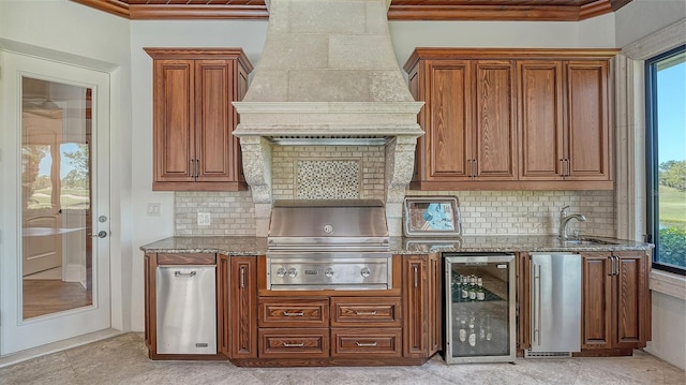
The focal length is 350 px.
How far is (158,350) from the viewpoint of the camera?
2602mm

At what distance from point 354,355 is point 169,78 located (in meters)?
2.63

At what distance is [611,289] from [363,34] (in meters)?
2.73

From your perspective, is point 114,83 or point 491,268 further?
point 114,83

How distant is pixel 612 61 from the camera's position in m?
3.05

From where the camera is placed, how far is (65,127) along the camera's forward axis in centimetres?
307

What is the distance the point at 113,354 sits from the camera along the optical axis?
2.80 metres

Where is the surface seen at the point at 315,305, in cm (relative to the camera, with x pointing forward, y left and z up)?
(255, 20, -82)

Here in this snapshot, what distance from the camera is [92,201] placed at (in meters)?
3.14

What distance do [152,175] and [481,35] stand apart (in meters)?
3.32

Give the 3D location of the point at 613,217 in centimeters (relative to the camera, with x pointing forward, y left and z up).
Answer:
(314, -244, -22)

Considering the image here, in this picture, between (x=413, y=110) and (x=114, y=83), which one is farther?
(x=114, y=83)

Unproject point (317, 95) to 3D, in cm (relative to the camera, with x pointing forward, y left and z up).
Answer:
(264, 19, 73)

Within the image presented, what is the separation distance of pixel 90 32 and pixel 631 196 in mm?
4855

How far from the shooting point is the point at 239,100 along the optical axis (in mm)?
2941

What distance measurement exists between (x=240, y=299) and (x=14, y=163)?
2151mm

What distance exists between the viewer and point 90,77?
3152 mm

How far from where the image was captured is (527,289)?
104 inches

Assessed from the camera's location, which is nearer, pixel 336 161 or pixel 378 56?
pixel 378 56

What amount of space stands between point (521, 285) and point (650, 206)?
135cm

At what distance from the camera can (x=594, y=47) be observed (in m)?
3.24
